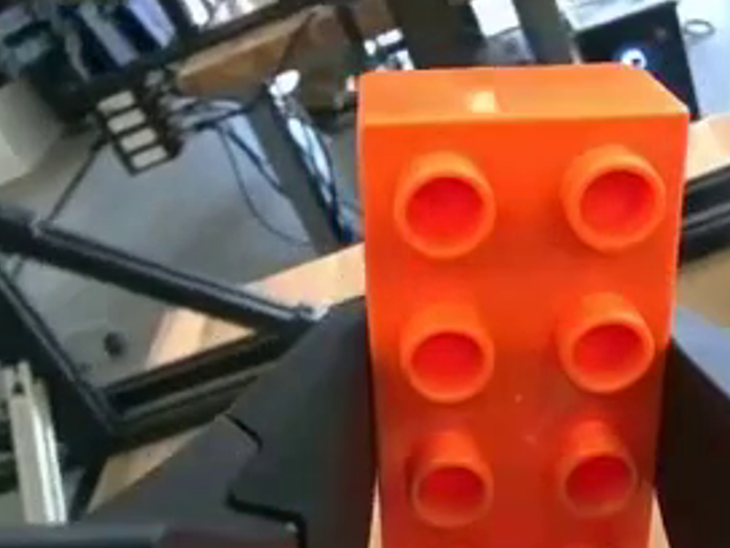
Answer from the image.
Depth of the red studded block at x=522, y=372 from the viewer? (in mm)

Looks like 92 mm.

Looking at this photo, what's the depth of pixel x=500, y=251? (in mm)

86 mm from the camera.

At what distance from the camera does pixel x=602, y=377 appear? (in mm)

I'd estimate 89 mm.

